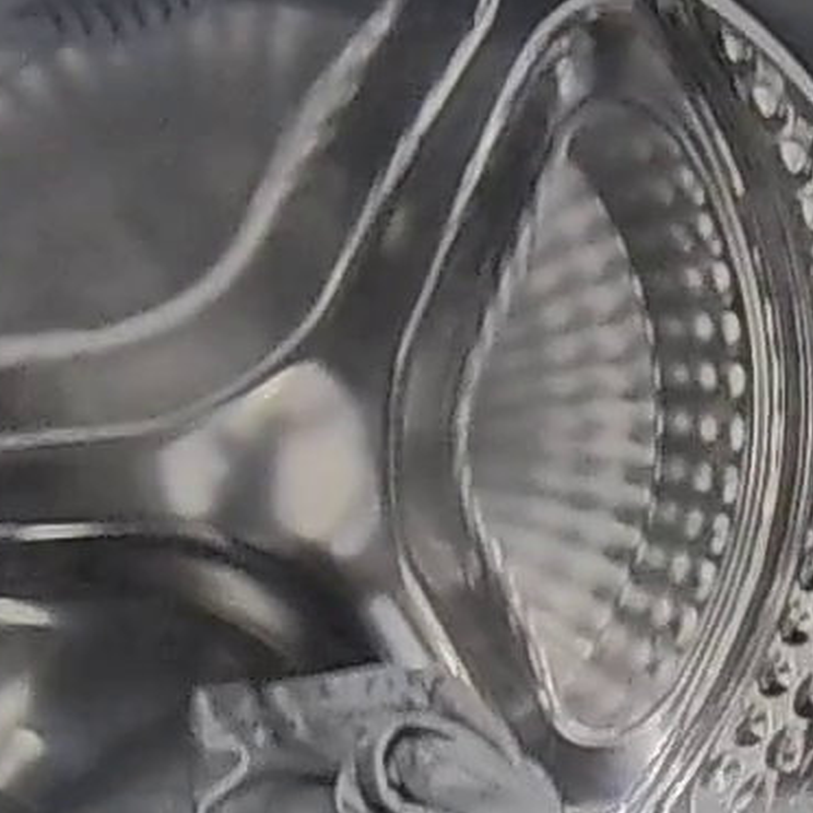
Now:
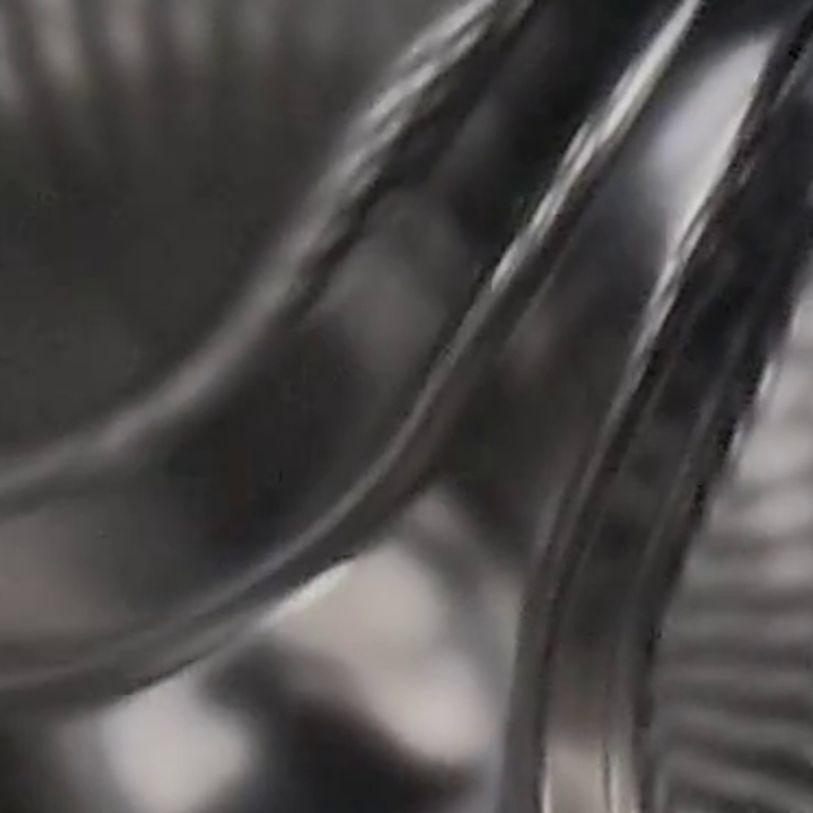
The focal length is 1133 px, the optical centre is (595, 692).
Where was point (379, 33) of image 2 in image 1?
[303, 78]
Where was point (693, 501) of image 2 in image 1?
[477, 319]
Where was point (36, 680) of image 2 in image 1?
[133, 431]
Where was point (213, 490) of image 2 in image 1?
[224, 332]
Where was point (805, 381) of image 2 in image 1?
[526, 262]
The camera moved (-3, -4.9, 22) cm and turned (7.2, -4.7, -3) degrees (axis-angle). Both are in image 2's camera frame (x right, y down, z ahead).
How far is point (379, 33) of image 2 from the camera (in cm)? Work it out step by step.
Match in image 1: (303, 78)
Lens distortion: too large to triangulate
Depth ≈ 20.5 cm
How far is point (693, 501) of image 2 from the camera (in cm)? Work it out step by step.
Match in image 1: (477, 319)
Lens distortion: too large to triangulate
Depth ≈ 23.2 cm
